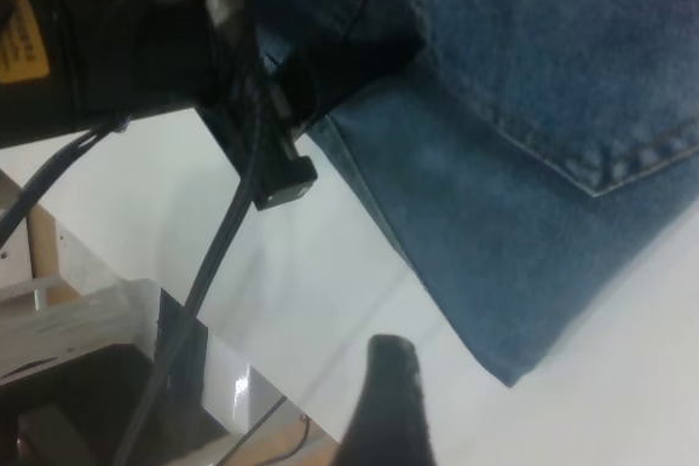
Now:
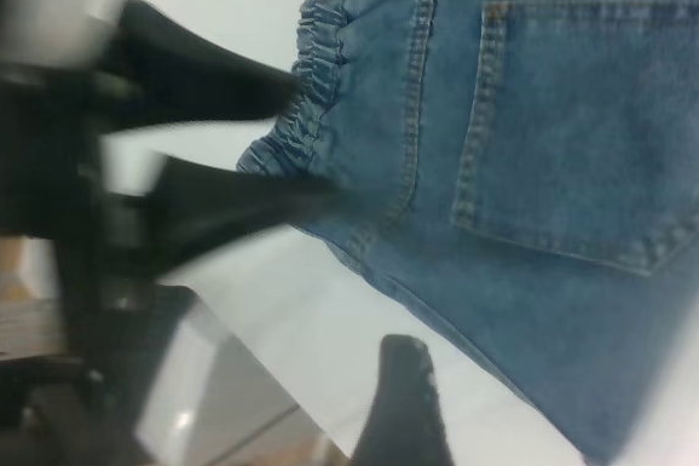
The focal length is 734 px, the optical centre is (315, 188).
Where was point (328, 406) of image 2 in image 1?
[299, 382]
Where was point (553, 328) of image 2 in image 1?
[485, 265]
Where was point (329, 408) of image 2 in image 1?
[301, 384]
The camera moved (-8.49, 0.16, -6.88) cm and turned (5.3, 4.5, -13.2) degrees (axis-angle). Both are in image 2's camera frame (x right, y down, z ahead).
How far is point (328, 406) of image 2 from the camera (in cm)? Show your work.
Match in image 1: (299, 382)
Lens distortion: small
Without the rotation = (299, 382) rotated by (-5.3, -4.5, 13.2) degrees = (187, 442)
Disparity in x = 187 - 328 = -141 px
Pixels from centre = 187 - 315 = -128 px
Depth = (focal length * move right - pixels from centre * move ahead) / disparity = (734 * (-8.49) - (-128) * (-6.88)) / (-141) = (-6231.66 - 880.64) / (-141) = -7112.3 / (-141) = 50.4 cm
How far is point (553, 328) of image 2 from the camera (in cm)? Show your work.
Match in image 1: (485, 265)
Lens distortion: small
Without the rotation = (485, 265) rotated by (-5.3, -4.5, 13.2) degrees = (398, 363)
Disparity in x = 398 - 553 = -155 px
Pixels from centre = 398 - 315 = 83 px
Depth = (focal length * move right - pixels from centre * move ahead) / disparity = (734 * (-8.49) - 83 * (-6.88)) / (-155) = (-6231.66 - (-571.04)) / (-155) = -5660.62 / (-155) = 36.5 cm
